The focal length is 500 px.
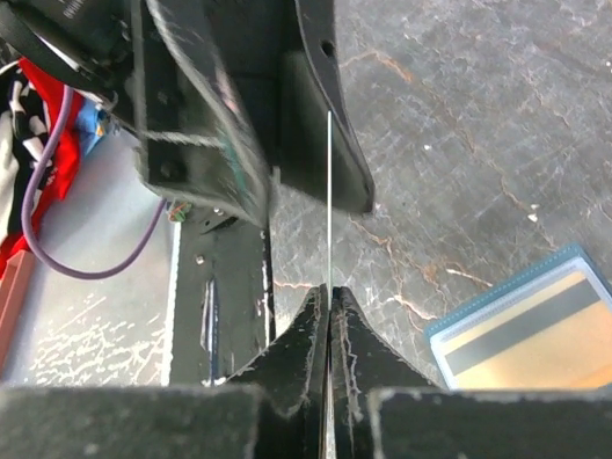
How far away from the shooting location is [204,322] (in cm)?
44.8

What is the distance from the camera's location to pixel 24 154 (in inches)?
32.25

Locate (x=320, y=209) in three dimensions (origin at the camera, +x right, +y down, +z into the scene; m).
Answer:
(0.013, -0.017, 0.428)

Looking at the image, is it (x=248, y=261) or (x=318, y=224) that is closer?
(x=318, y=224)

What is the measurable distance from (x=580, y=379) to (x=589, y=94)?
187 mm

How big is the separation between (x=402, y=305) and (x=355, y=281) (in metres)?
0.048

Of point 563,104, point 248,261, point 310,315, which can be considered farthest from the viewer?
point 248,261

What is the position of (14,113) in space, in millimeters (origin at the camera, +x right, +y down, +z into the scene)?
(-459, -184, 821)

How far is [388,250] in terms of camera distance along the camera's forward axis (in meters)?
0.360

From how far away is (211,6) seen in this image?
0.685ft

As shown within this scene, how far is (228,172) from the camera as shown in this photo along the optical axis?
187mm

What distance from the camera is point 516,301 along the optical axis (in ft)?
0.859

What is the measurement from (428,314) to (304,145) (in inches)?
6.25

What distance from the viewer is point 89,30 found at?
25.6 centimetres

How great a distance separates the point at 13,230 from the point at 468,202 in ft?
2.450

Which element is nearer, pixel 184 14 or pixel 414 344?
pixel 184 14

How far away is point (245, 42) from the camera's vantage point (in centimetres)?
22.0

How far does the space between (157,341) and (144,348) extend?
0.019 meters

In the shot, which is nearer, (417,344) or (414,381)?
(414,381)

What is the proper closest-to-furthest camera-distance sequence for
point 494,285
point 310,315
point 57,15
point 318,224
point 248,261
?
1. point 310,315
2. point 57,15
3. point 494,285
4. point 318,224
5. point 248,261

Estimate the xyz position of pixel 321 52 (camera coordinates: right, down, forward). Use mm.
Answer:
(7, -74, 211)

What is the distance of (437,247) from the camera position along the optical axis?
13.14 inches
